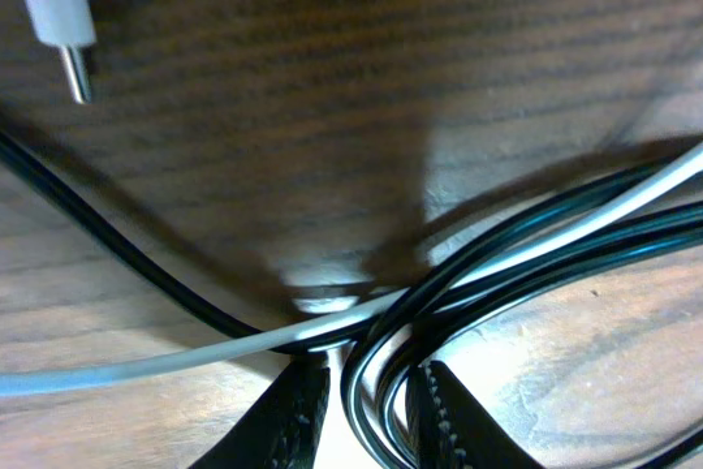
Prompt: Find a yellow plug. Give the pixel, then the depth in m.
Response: Not in view

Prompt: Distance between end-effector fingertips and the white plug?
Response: ~0.081 m

